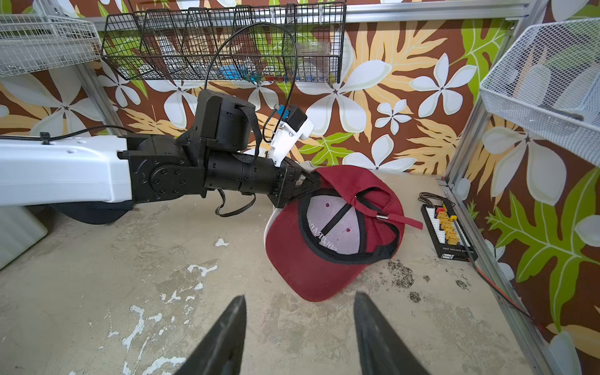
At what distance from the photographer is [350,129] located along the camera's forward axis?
2.151 ft

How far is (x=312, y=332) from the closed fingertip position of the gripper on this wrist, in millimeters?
300

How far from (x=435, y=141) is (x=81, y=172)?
0.76 metres

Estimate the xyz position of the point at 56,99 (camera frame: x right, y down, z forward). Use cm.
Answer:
(-74.7, -25.2, 64.8)

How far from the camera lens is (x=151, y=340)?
34.1cm

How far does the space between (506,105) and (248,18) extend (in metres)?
0.55

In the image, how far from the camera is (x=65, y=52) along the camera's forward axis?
0.53m

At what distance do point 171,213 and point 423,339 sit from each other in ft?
1.98

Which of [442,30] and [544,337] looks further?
[442,30]

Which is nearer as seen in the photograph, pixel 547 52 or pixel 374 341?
pixel 374 341

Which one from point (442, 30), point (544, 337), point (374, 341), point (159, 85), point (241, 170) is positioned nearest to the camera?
point (374, 341)

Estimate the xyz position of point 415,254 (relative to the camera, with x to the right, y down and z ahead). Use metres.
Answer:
(0.244, 0.132, 0.441)

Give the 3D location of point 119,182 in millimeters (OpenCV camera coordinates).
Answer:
(-189, -5, 222)

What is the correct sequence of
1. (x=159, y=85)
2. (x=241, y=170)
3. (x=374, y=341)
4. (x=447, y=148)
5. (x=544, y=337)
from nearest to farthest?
(x=374, y=341)
(x=241, y=170)
(x=544, y=337)
(x=447, y=148)
(x=159, y=85)

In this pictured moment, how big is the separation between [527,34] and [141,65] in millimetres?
895

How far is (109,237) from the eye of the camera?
0.51 m

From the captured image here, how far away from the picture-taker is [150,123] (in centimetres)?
78.6

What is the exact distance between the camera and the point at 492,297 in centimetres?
37.0

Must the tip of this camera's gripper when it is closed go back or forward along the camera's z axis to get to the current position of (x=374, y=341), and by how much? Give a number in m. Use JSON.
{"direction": "back", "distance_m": 0.023}

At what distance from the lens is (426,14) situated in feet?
1.49

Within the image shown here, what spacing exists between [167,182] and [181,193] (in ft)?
0.06

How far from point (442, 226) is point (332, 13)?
51.0 centimetres

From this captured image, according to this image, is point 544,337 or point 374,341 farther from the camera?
point 544,337

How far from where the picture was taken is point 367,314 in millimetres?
79

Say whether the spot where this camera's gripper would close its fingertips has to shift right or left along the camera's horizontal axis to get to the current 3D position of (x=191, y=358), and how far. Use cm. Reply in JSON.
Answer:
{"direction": "left", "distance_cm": 3.2}

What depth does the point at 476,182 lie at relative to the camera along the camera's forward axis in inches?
22.61

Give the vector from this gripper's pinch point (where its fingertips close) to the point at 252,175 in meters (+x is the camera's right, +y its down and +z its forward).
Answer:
(-0.069, -0.066, 0.219)
